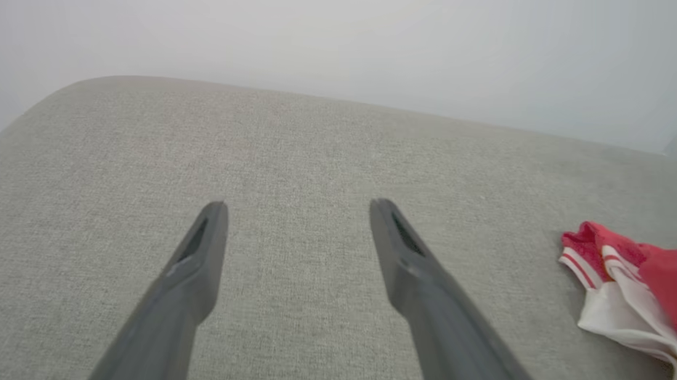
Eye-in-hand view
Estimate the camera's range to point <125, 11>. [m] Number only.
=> 0.464
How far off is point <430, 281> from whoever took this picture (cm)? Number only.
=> 7.3
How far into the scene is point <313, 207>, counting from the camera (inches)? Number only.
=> 10.9
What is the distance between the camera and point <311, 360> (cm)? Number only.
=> 20.0
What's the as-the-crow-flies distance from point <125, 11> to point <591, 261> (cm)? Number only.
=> 61.9
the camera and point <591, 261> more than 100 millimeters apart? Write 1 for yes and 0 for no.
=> 1
